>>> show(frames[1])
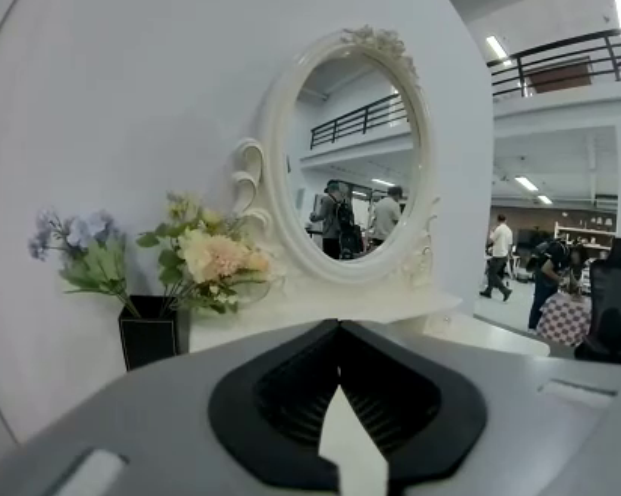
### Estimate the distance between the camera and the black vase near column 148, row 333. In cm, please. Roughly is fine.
33

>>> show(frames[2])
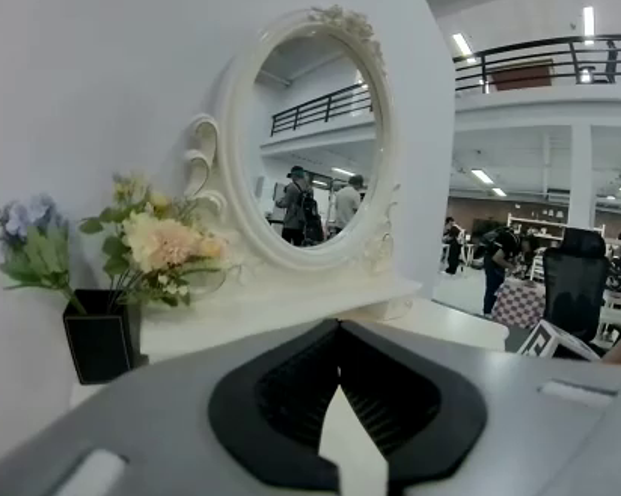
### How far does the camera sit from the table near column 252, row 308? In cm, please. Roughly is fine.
46

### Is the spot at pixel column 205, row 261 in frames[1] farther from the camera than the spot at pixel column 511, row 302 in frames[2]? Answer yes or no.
no

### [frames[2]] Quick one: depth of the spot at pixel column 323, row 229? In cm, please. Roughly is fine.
65

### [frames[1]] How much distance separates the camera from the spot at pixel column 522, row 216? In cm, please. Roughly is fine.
456

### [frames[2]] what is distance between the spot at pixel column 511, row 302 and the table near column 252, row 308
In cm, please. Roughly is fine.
362

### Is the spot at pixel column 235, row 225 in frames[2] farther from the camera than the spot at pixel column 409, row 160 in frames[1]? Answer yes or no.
no

